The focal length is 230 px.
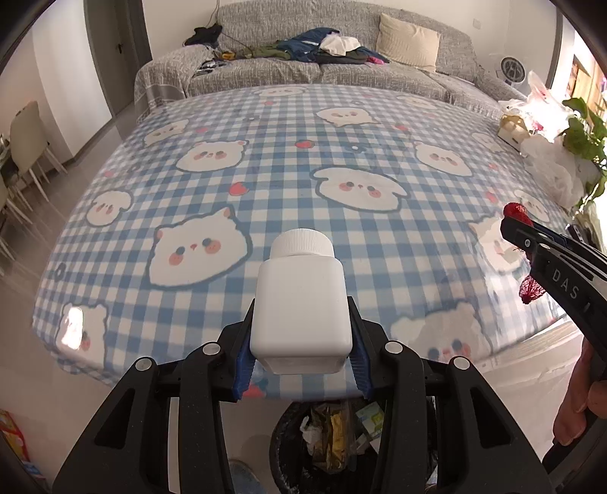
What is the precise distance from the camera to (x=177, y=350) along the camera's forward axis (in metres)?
0.148

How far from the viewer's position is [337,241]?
0.203m

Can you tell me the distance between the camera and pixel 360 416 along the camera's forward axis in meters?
0.363

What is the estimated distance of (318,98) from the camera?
0.407 metres

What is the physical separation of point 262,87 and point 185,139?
0.893 feet

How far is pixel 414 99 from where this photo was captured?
449 mm

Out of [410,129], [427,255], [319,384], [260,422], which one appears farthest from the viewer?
[260,422]

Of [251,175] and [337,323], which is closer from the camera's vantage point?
[337,323]

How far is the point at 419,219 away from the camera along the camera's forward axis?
0.719 feet

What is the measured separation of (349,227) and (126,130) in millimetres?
2738

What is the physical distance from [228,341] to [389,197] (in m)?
0.218

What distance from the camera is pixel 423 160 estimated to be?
28.3cm

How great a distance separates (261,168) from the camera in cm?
26.4

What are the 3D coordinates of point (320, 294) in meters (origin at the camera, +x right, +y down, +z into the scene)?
(0.008, 0.019, 0.095)

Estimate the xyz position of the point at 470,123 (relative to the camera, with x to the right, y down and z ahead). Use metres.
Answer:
(0.424, -0.317, 0.407)

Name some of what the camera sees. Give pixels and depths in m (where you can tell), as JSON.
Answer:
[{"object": "white plastic bottle", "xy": [299, 304], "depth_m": 0.092}, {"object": "dark bin", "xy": [334, 440], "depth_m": 0.361}, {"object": "table", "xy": [265, 159], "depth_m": 0.274}, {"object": "netting", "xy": [531, 290]}]

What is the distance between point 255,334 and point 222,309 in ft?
0.309

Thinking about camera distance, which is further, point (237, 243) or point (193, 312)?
point (237, 243)
